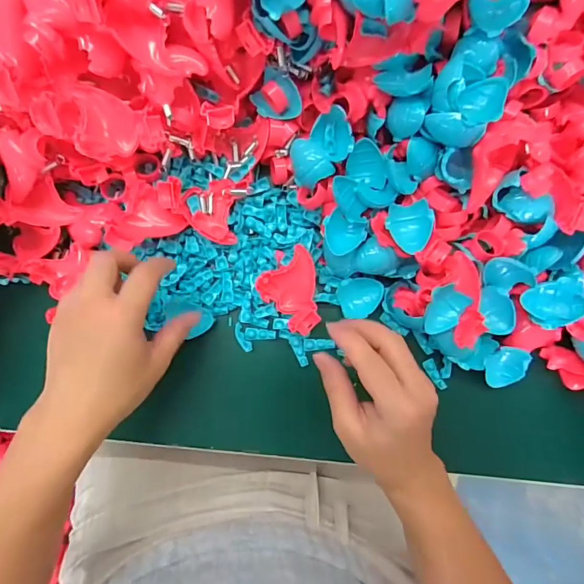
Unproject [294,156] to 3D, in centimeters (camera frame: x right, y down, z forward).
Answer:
(0.3, -12.4, 37.4)

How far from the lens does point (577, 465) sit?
380 millimetres

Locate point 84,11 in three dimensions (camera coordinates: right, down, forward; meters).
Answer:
(-0.147, -0.199, 0.290)

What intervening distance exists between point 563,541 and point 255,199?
123.0 cm

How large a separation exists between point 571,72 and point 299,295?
0.284m

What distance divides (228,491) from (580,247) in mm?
394

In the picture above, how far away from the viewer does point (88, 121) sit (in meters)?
0.325

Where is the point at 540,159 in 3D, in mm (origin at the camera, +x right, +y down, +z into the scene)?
(191, -102, 314)

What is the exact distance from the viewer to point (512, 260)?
33.5 centimetres

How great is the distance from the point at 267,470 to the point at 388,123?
366 millimetres

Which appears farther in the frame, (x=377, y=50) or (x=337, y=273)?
(x=337, y=273)

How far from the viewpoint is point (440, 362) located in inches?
15.45

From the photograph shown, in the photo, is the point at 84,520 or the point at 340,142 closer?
the point at 340,142

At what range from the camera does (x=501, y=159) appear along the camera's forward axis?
13.41 inches

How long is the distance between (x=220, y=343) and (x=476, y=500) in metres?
0.900

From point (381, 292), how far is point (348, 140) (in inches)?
5.55

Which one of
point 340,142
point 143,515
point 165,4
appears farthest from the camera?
point 143,515

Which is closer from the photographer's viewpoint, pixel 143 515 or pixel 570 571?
pixel 143 515

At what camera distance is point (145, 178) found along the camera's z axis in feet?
1.219

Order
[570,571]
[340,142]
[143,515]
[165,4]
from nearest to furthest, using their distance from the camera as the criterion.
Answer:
1. [165,4]
2. [340,142]
3. [143,515]
4. [570,571]

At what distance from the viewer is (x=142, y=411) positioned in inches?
16.20

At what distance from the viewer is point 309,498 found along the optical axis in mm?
401

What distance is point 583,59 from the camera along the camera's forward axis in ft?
1.097
